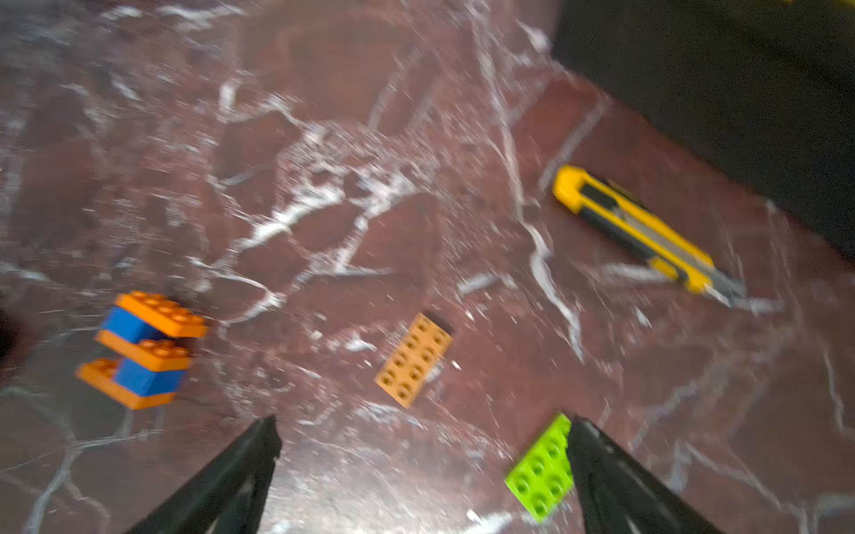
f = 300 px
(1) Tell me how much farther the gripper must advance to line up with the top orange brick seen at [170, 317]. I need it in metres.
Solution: Projected onto the approach axis, the distance from the fingertips to the top orange brick seen at [170, 317] comes to 0.146 metres.
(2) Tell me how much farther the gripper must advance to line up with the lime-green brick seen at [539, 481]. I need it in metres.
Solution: Projected onto the approach axis, the distance from the fingertips to the lime-green brick seen at [539, 481] comes to 0.066 metres.
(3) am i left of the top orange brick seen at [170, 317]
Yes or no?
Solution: no
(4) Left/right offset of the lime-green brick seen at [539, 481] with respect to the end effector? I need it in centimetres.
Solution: The left/right displacement of the lime-green brick seen at [539, 481] relative to the tool tip is 8.4 centimetres to the right.
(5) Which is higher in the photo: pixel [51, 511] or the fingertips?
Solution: In the photo, the fingertips appear higher than pixel [51, 511].
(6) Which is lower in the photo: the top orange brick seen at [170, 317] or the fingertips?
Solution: The fingertips are lower in the photo.
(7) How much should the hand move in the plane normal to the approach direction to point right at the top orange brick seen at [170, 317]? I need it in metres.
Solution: The in-plane displacement from the gripper axis to the top orange brick seen at [170, 317] amounts to 0.216 metres to the left and 0.067 metres down.
